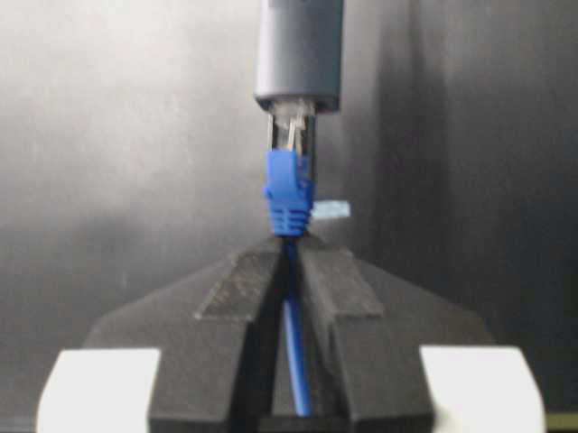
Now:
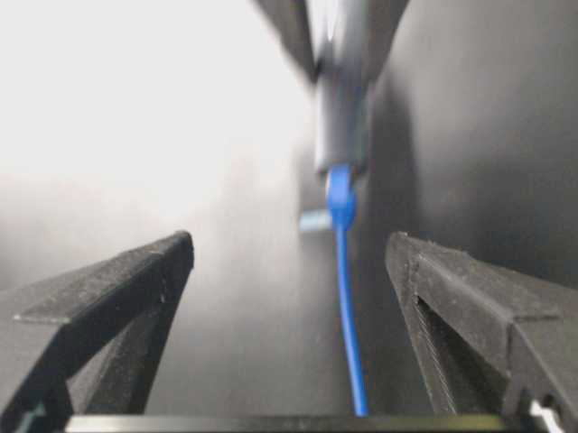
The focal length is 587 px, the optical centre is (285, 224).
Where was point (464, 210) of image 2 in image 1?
[541, 193]
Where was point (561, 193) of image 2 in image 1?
out of view
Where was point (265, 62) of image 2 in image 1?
out of view
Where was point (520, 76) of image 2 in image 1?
out of view
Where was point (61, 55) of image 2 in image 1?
out of view
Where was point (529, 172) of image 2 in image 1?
out of view
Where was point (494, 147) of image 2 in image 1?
out of view
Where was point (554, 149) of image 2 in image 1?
out of view
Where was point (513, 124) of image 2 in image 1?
out of view
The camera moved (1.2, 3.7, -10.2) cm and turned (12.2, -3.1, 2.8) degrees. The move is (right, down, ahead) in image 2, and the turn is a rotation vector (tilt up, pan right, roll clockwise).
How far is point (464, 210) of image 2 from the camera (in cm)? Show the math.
In image 1: (541, 193)
Lens distortion: small
Without the rotation = (541, 193) rotated by (-12.2, 3.1, -2.8) degrees = (584, 306)
Disparity in x = 584 - 464 = 120 px
Pixels from centre = 584 - 285 = 299 px
Depth = (focal length * move right - pixels from centre * move ahead) / disparity = (587 * 1.2 - 299 * (-10.2)) / 120 = (704.4 - (-3049.8)) / 120 = 3754.2 / 120 = 31.3 cm
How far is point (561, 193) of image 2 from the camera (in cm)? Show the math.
In image 1: out of view, so can't triangulate
Estimated depth ≈ 30.9 cm
